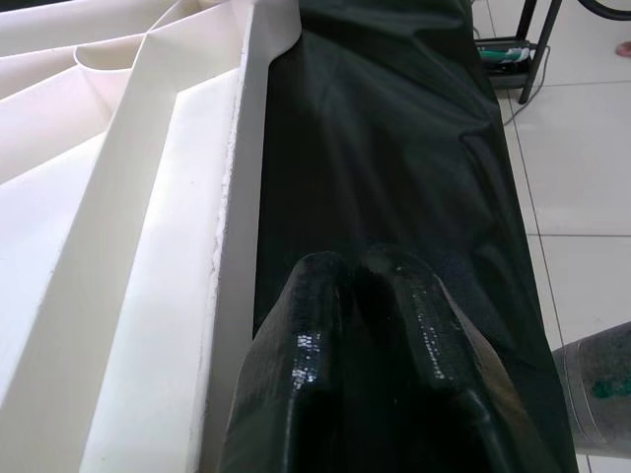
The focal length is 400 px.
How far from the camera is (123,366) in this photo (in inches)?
4.72

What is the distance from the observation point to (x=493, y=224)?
13.6cm

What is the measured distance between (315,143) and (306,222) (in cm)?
4.6

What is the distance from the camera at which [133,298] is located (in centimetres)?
13.5

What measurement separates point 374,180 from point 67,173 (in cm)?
14.2

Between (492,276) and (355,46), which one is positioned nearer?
(492,276)

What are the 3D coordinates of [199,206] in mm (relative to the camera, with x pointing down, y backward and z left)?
(-11, -155, 46)

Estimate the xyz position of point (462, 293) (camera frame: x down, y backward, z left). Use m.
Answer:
(0.018, -0.122, -0.044)

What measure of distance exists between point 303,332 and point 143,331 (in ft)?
0.277

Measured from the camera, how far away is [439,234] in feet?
0.452

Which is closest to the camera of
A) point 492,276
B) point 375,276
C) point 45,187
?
point 375,276

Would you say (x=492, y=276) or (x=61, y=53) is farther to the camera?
(x=61, y=53)

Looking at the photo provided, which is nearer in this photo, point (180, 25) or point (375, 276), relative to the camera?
point (375, 276)

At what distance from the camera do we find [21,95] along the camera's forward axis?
179 mm

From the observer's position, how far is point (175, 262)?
0.141 meters

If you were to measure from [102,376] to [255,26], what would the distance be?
0.157 metres

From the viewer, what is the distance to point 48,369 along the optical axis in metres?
0.103

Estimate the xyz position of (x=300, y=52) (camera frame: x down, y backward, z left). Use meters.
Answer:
(-0.100, -0.217, 0.010)

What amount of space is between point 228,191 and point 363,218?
5.4cm

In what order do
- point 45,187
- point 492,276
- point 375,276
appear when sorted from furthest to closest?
point 45,187, point 492,276, point 375,276

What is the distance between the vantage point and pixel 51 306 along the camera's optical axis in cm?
10.9

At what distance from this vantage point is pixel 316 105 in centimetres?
19.1

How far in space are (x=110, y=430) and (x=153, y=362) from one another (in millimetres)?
20
